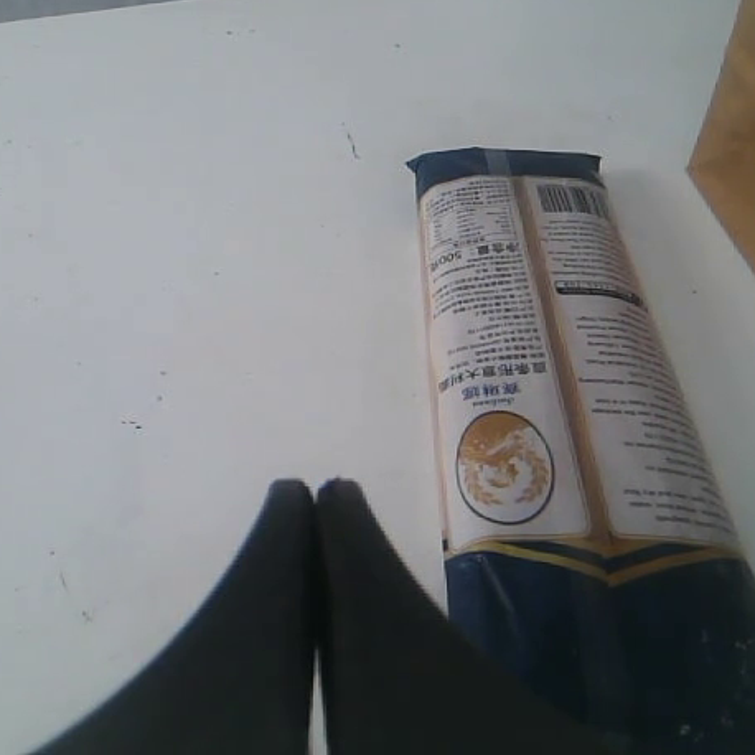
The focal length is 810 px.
> Guess how far the packet @ (553, 444) is from the lens. Answer in mm. Roughly is fine.
254 millimeters
> Is the packet @ (553, 444) left or right of the gripper, and by how much? Answer in mm. Roughly is fine.
Right 77 millimeters
